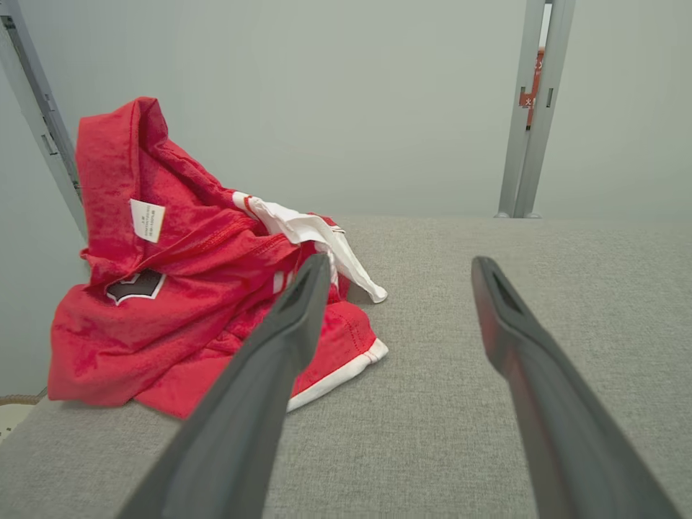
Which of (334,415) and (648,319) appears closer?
(334,415)

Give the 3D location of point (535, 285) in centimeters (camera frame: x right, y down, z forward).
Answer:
(17.8, 2.5, 31.3)

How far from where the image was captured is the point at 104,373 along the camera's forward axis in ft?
0.836

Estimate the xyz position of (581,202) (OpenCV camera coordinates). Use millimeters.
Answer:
(505, -123, 697)

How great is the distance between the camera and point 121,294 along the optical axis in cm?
26.8

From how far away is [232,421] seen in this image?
2.52 inches

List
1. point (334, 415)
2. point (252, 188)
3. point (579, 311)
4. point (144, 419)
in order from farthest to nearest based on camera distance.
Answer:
point (252, 188) > point (579, 311) > point (144, 419) > point (334, 415)

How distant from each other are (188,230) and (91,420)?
147mm

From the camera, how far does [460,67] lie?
0.613 meters

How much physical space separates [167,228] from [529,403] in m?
0.268

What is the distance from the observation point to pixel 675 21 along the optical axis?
1.648 ft

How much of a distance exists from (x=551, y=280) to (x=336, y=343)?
0.216m

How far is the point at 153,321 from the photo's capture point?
259 mm

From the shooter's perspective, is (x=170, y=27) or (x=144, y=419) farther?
(x=170, y=27)

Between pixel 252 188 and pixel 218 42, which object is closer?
pixel 218 42

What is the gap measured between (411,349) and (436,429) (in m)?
0.063

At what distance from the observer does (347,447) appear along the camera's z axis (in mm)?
216

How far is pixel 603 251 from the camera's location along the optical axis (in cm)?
35.1

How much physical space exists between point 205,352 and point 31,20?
855 mm

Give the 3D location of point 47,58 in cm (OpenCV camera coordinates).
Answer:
(-60.3, -40.7, 73.9)

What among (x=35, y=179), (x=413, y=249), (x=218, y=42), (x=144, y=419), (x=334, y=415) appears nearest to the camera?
(x=334, y=415)

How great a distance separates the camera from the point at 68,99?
781mm

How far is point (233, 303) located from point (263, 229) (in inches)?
2.46
